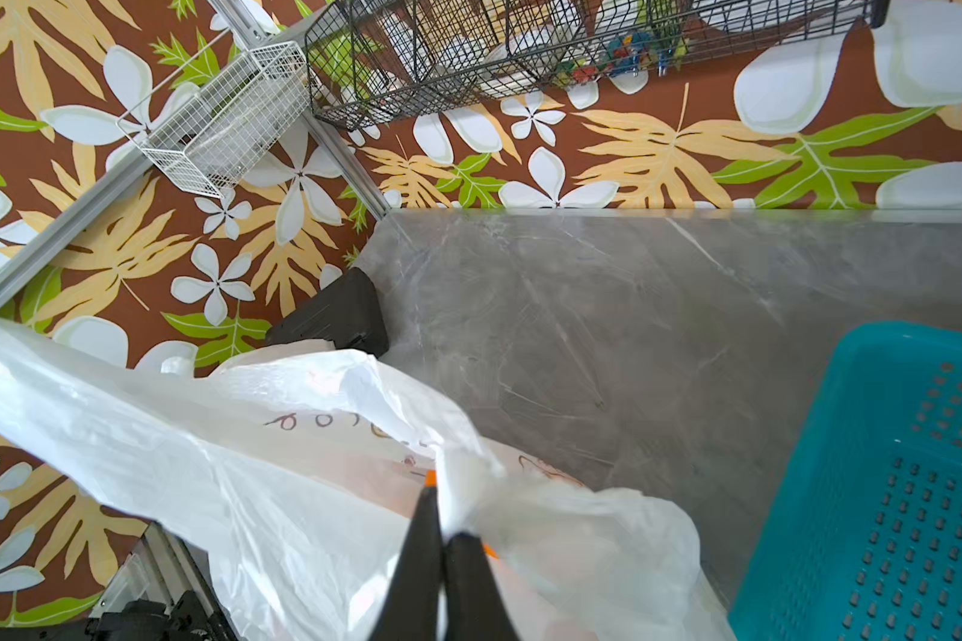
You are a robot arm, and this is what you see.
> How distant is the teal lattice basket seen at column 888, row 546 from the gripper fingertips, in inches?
Roughly 16.2 in.
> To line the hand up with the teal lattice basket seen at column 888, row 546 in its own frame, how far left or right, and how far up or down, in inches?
Shift 13.0 in right and 8.3 in down.
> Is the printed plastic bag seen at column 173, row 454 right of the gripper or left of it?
Left, as far as I can tell.
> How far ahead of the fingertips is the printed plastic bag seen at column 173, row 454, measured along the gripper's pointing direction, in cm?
Close to 6.2 cm.
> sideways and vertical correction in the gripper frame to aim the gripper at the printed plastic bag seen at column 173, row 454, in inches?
Shift 4.6 in left and 2.1 in down.
